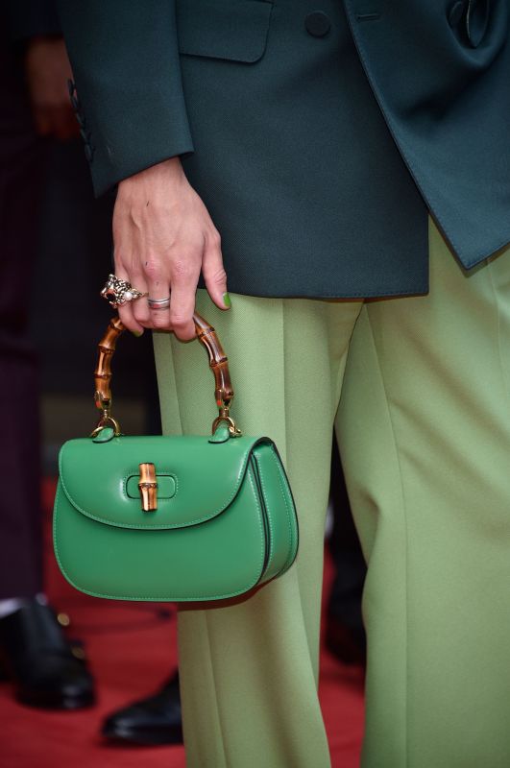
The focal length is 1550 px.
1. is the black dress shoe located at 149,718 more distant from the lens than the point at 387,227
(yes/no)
Yes.
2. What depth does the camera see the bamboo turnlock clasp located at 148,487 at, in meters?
1.506 meters.
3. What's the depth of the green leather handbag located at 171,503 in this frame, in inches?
59.6 inches.
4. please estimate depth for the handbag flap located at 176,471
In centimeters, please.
151.5 centimeters.
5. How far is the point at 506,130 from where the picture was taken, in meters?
1.612 meters.
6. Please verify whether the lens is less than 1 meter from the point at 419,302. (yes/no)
No.
